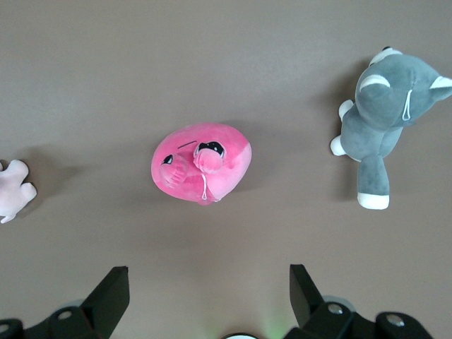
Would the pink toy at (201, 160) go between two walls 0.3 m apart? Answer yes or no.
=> Yes.
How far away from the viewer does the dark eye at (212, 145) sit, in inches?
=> 16 in.
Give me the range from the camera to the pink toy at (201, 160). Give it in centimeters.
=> 40 cm.
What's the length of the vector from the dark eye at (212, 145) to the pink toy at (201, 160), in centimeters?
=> 3 cm.
